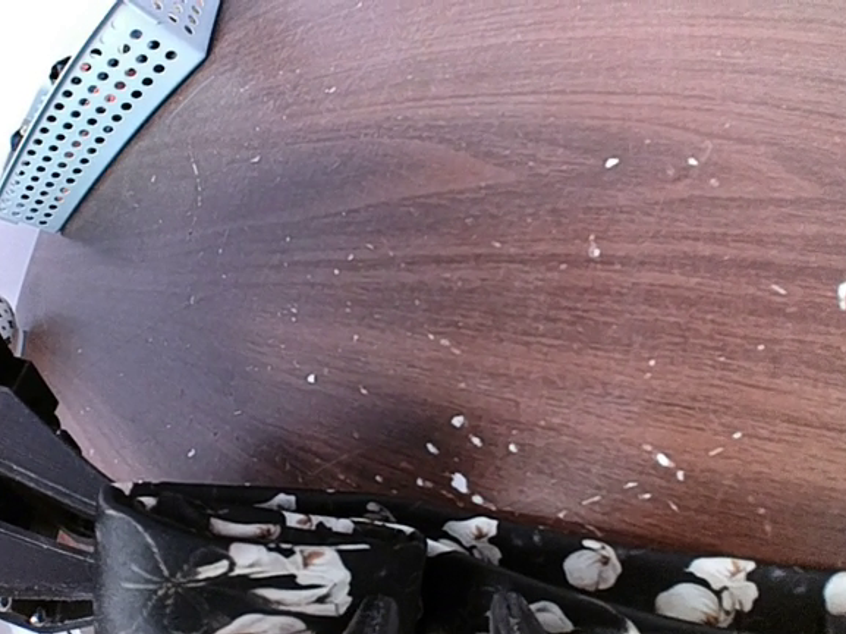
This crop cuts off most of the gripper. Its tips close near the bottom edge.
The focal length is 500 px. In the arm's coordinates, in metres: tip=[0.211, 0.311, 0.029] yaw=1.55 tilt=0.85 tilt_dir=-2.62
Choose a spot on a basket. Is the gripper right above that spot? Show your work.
Basket: pixel (150, 44)
Spot straight below the gripper: (465, 608)
Gap right in the picture: about -0.204 m
Gap up in the picture: about 0.300 m
Picture right, in the arm's axes = (cos(yaw), sin(yaw)) = (cos(1.55), sin(1.55)) = (0.021, 1.000)
Picture up, in the arm's axes = (-sin(yaw), cos(yaw)) = (-1.000, 0.021)
Move = gap right * picture right + gap up * picture up = -0.204 * (0.021, 1.000) + 0.300 * (-1.000, 0.021) = (-0.304, -0.198) m
New position = tip + move = (0.211, 0.311) + (-0.304, -0.198) = (-0.093, 0.113) m
Length of the move = sqrt((-0.304)^2 + (-0.198)^2) = 0.363 m
Lined up (within 0.02 m)? 0.363 >= 0.02, so no
